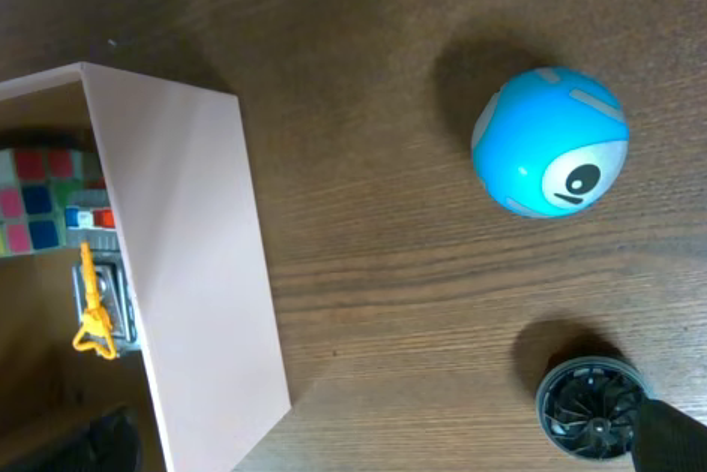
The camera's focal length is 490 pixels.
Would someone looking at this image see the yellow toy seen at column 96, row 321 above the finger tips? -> Yes.
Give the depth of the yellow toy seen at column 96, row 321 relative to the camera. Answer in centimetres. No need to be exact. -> 23cm.
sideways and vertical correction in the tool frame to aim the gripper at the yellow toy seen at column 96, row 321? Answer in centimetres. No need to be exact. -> Left 13cm / down 5cm.
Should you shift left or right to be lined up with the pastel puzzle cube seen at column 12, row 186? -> Left.
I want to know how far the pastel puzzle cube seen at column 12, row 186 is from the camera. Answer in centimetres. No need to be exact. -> 25cm.
